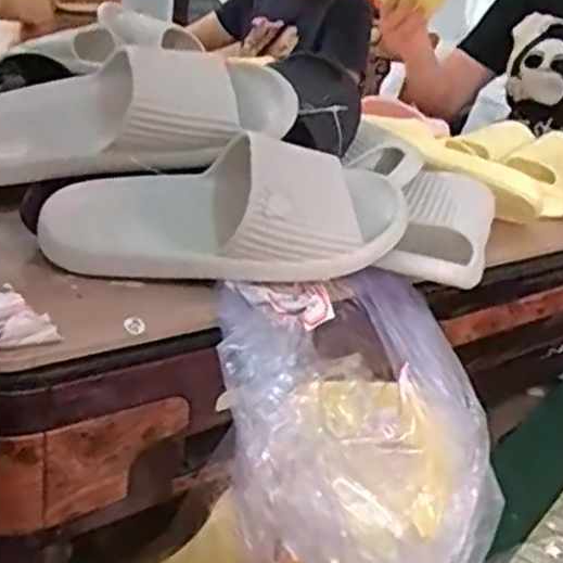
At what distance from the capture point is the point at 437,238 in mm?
600

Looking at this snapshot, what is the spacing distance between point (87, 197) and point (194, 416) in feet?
0.586

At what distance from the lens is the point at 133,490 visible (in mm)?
503

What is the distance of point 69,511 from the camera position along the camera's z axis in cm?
47.2

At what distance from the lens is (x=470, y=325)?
0.736 m

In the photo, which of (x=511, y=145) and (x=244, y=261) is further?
(x=511, y=145)

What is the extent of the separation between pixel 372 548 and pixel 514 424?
22.60 inches

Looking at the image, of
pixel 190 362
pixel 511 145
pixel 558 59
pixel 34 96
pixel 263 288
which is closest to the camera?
pixel 190 362

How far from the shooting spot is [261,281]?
548 mm

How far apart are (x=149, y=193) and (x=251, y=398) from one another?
19.5 cm

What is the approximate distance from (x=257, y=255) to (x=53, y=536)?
0.221 m

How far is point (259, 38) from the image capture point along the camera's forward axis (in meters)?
2.293

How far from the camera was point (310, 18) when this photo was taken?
86.61 inches

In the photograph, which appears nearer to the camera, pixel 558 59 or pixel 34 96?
pixel 34 96

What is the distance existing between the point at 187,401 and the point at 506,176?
0.465 metres

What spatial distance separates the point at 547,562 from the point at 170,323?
0.439 meters

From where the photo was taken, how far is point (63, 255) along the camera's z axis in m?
0.538

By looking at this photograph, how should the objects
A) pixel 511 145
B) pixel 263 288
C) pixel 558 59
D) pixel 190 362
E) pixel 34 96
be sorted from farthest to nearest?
pixel 558 59 → pixel 511 145 → pixel 34 96 → pixel 263 288 → pixel 190 362

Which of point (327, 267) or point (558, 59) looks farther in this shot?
point (558, 59)

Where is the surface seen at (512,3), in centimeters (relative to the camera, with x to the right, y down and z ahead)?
(45.4, -54.6, 154.8)

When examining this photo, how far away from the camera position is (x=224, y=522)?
53.5cm

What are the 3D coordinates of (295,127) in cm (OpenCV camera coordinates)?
(1.1, -12.3, 62.1)

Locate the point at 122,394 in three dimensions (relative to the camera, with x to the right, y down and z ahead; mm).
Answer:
(-96, 68, 466)
